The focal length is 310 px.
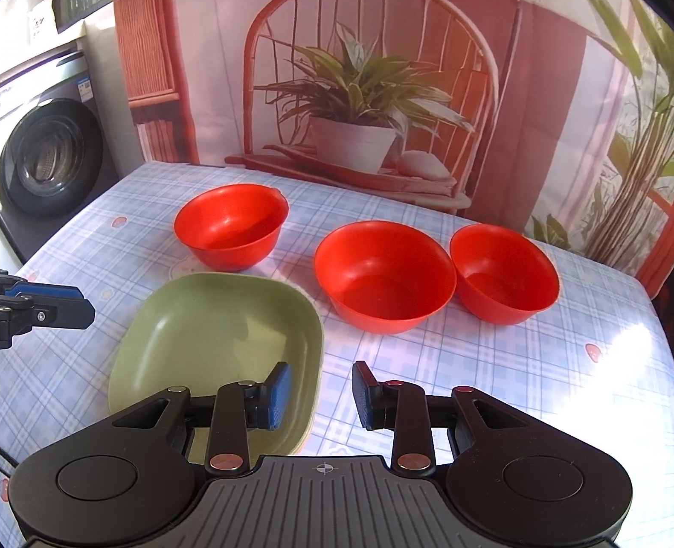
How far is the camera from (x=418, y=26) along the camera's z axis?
34.2cm

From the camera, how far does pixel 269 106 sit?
1.648 feet

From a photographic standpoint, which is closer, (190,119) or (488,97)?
(488,97)

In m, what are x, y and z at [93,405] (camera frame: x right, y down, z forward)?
(-0.213, 0.112, 0.202)

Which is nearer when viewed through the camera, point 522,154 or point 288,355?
point 288,355

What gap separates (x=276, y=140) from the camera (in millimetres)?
552

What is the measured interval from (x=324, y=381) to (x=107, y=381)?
198mm

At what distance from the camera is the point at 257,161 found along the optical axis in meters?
0.598

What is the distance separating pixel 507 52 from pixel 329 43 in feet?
0.870

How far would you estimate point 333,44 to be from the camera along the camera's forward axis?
1.298 feet

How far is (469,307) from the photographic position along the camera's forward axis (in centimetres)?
28.4

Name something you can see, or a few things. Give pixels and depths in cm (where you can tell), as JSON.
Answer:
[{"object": "green square plate", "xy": [216, 337], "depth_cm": 24.7}, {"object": "blue checked cloth", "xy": [528, 380], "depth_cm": 24.2}, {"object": "washing machine", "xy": [46, 162]}]

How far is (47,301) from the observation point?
0.128 meters

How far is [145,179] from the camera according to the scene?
18.92 inches

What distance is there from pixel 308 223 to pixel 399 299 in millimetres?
155

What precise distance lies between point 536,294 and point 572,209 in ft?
1.022

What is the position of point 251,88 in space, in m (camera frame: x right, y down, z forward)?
(-0.147, -0.333, 0.485)

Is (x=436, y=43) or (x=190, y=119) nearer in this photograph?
(x=436, y=43)
